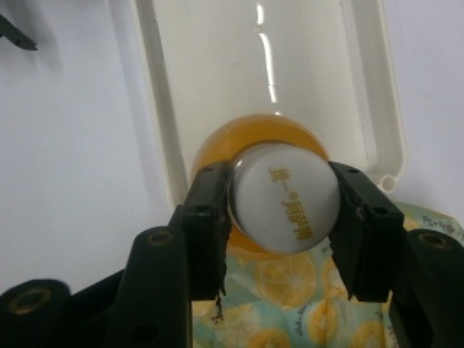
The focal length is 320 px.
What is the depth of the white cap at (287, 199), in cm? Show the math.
Real size ≈ 3.2 cm
Edge pixels: (231, 187), (339, 210)
Size in the image = √((339 − 231)² + (210 − 187)²) = 110 px
Depth = focal length × real size / size in the image = 320 × 3.2 / 110 = 9.3 cm
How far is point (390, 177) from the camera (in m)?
0.27
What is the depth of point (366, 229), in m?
0.08
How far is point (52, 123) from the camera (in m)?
0.25
